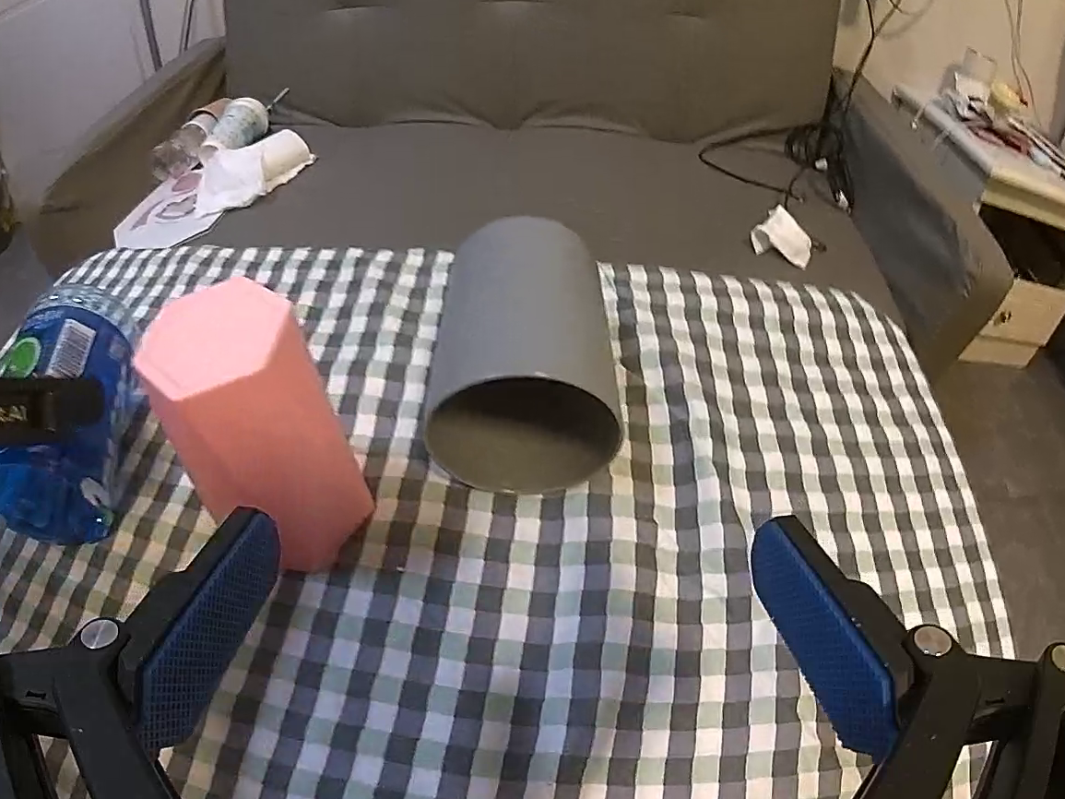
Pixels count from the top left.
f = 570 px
> If a vertical line is drawn on the image halfway between the upright pink cup at (252, 414) and the grey cup at (524, 350), is the grey cup at (524, 350) to its left or right?
right
> Suppose the grey cup at (524, 350) and the upright pink cup at (252, 414) switched positions. On which side of the grey cup at (524, 350) would the upright pink cup at (252, 414) then be, left or right?
right
